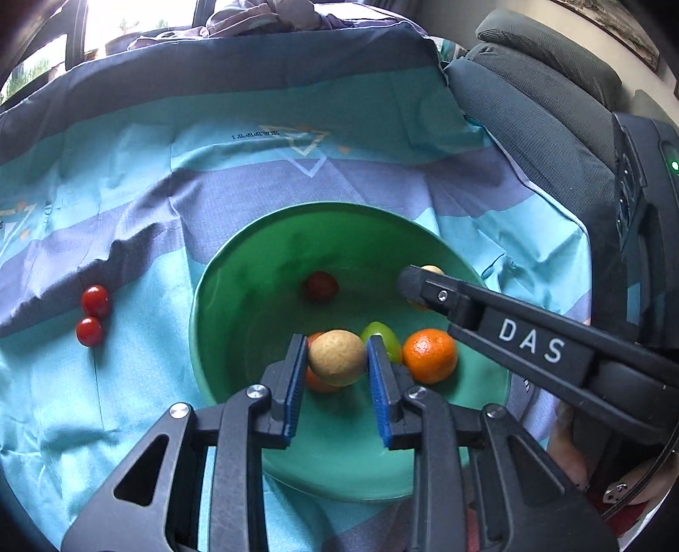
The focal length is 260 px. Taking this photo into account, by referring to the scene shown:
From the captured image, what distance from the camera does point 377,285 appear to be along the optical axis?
242 millimetres

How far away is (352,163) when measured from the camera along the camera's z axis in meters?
0.410

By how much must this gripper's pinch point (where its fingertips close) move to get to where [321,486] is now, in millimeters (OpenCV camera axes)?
(-8, 52, -48)

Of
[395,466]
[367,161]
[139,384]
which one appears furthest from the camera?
[367,161]

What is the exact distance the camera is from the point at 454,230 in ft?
1.242

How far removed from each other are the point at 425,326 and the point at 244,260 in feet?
0.527

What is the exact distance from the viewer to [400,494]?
8.1cm

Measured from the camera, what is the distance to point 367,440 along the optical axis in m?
0.161

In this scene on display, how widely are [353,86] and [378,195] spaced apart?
305 millimetres

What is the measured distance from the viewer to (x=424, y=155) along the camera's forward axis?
1.640 feet

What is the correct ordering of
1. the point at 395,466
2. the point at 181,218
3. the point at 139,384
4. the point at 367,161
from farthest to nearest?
1. the point at 367,161
2. the point at 181,218
3. the point at 139,384
4. the point at 395,466

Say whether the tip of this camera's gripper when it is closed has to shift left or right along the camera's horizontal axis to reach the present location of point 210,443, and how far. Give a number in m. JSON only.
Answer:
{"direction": "left", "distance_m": 0.042}

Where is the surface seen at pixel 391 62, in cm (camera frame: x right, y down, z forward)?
(11.4, -47.3, 41.8)

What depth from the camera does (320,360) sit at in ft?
0.358

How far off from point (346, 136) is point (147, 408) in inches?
20.74

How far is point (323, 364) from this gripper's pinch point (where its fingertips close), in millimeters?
23

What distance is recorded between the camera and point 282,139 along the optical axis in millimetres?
382

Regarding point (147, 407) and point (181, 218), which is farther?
point (181, 218)

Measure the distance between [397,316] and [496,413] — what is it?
0.565ft

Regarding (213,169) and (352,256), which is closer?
(352,256)

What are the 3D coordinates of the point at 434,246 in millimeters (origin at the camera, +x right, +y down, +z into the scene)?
(79, -27, 205)

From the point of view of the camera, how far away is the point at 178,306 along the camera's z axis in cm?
16.2

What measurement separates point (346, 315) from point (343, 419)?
9.0 cm

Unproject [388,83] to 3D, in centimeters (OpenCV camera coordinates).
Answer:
(10.8, -43.2, 45.4)

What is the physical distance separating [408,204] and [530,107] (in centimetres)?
54.4

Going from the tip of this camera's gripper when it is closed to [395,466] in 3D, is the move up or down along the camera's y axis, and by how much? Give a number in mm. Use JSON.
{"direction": "down", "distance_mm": 78}

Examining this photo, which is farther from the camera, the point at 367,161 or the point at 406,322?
the point at 367,161
